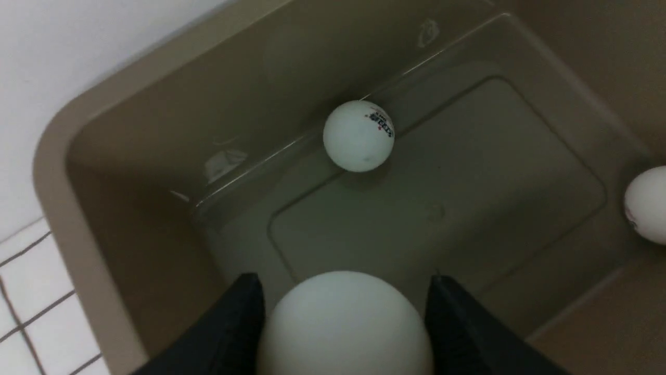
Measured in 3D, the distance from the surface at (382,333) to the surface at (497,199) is 19.8 cm.
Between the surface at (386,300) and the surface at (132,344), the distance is 11.1 cm.
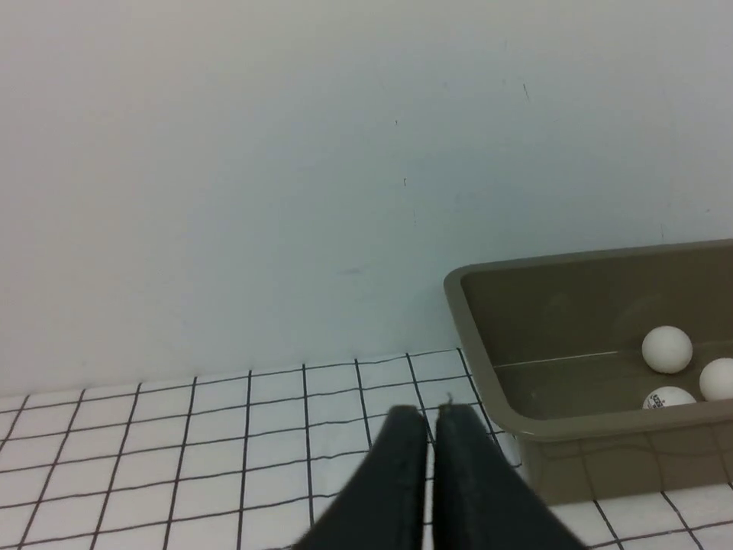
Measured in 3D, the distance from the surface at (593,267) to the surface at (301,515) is 31.4 cm.
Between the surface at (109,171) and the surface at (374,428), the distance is 28.8 cm.
